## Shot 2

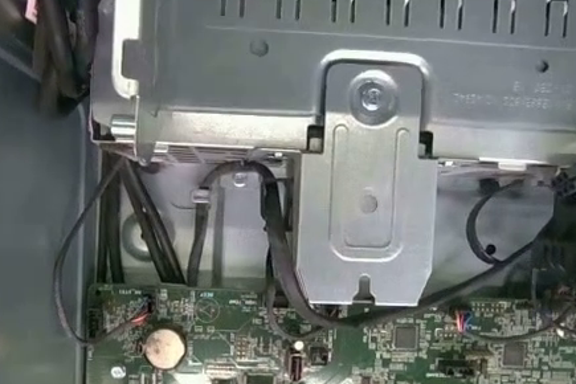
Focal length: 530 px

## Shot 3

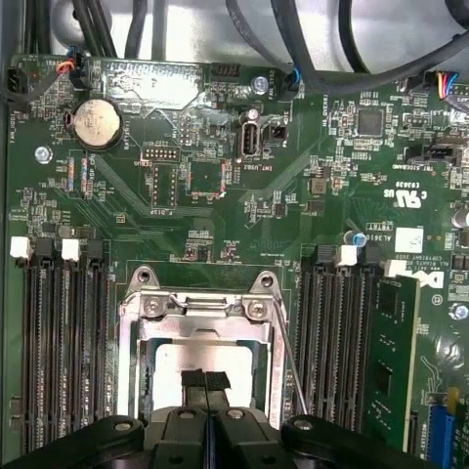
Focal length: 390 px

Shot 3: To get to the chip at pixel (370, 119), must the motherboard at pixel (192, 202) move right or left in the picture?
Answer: right
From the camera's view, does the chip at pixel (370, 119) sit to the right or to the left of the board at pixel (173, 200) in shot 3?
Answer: right
